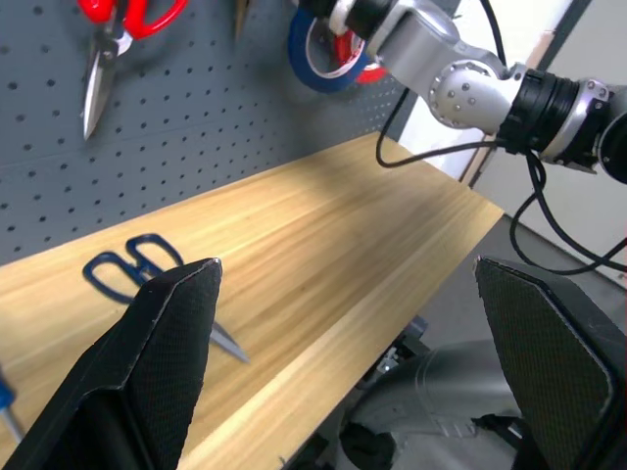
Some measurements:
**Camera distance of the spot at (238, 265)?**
42.1cm

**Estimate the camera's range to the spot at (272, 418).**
31.6cm

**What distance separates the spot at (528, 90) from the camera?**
29.0cm

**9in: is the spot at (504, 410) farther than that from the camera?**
yes

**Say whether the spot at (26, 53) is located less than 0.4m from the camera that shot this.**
yes

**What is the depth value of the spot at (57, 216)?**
35.2cm

